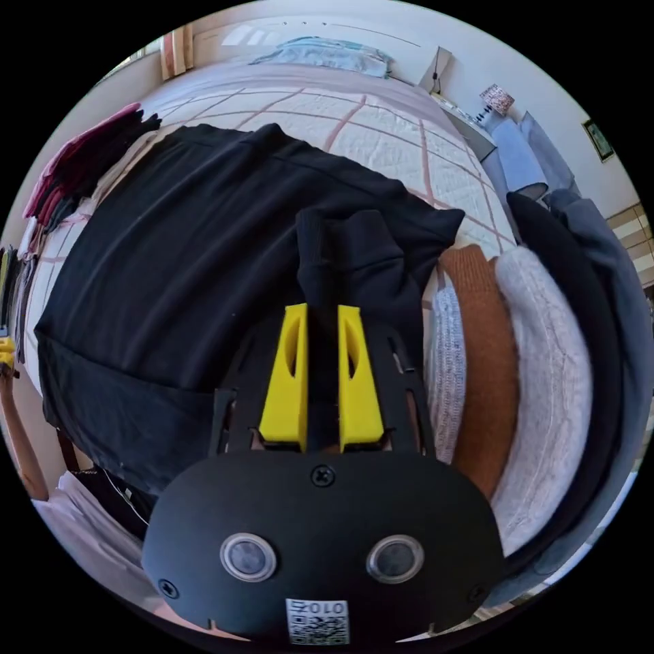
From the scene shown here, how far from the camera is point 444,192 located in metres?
0.323

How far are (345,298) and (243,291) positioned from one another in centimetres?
12.0

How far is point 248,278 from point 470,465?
32.2cm

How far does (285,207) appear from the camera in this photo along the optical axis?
0.233m

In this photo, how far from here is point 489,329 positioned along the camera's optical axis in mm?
159

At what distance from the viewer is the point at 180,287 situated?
0.201 meters

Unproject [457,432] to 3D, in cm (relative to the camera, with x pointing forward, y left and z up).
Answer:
(16.9, -14.8, -11.2)

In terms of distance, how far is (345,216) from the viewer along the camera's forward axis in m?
0.242

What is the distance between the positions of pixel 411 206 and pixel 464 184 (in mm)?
305

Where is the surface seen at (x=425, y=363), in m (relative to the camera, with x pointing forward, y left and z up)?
(0.252, -0.142, -0.044)

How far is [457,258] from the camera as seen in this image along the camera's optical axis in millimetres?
212

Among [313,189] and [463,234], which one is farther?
[463,234]

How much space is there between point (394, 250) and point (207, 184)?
1.032 ft

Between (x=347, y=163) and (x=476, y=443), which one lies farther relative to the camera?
(x=347, y=163)

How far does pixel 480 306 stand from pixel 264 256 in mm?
262

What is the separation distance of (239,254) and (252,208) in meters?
0.078

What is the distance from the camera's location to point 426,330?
26.4 cm

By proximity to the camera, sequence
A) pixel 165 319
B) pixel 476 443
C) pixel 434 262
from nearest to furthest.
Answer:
pixel 476 443
pixel 165 319
pixel 434 262

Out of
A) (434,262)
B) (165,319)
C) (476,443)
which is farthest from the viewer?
(434,262)

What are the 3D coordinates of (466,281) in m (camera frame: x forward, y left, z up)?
(0.195, -0.173, 0.064)

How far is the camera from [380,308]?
0.220m

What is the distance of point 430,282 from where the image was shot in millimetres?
266

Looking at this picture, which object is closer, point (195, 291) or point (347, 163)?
point (195, 291)
